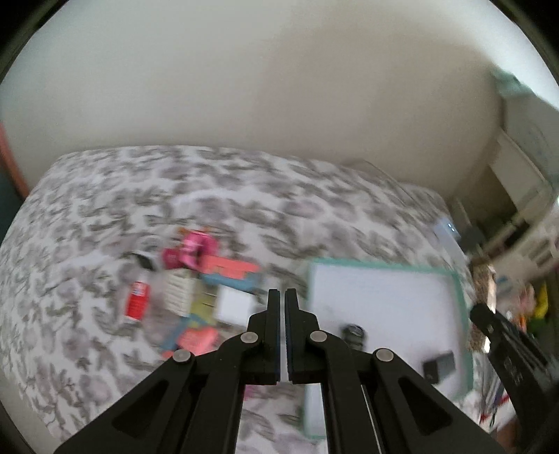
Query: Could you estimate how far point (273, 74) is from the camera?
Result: 338 millimetres
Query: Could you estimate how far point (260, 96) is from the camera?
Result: 378 millimetres
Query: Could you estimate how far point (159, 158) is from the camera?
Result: 417 millimetres
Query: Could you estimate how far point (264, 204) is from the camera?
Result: 363 millimetres
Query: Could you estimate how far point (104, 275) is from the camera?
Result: 252 millimetres
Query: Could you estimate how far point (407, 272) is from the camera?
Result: 304 millimetres
